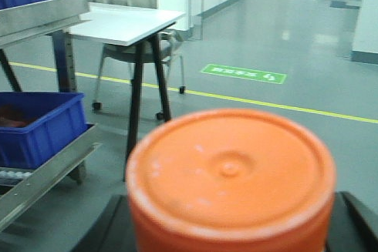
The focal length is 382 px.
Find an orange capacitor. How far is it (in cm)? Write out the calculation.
Pixel: (230, 181)
Edge pixels: (130, 210), (331, 210)
Apparent size = 331 - 130 = 201 px
True size: about 4.0 cm
Distance = focal length * true size / apparent size = 382 * 4.0 / 201 = 7.6 cm
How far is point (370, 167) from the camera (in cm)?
199.7
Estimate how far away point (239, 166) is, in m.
0.081
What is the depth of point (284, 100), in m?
2.719
